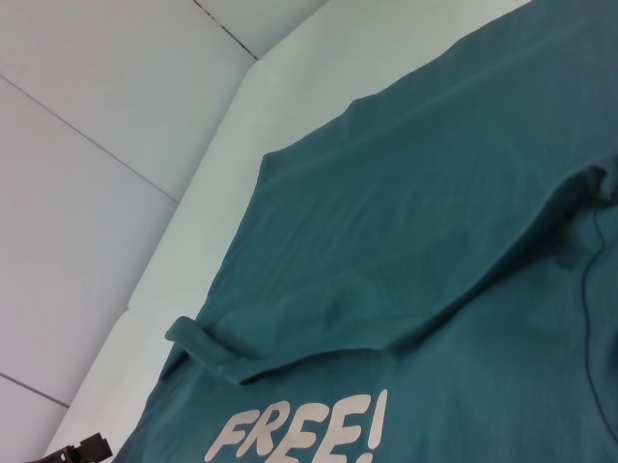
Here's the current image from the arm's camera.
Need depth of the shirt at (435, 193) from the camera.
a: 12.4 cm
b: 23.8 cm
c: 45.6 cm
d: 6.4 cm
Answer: c
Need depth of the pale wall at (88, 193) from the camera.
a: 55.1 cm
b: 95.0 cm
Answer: b
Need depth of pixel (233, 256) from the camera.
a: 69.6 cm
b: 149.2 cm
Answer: a
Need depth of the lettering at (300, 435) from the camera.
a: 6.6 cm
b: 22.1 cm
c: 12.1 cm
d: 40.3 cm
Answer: d
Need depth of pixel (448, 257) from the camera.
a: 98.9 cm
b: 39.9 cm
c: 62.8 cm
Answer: b
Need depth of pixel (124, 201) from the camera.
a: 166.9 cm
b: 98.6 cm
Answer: b
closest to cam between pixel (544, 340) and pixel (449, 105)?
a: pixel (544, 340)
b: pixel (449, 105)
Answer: a
